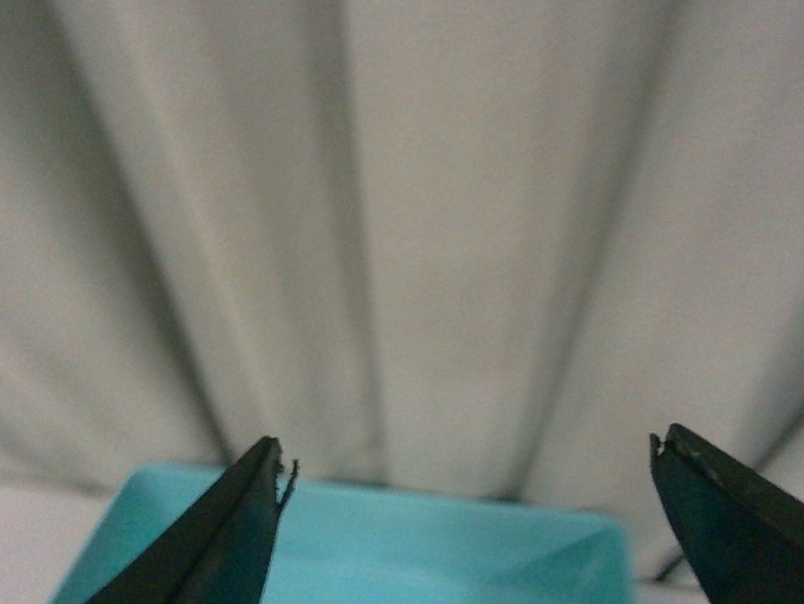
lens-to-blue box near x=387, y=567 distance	37.8 cm.
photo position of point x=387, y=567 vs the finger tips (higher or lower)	Lower.
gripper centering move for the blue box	1.9 cm to the left; 26.8 cm down.
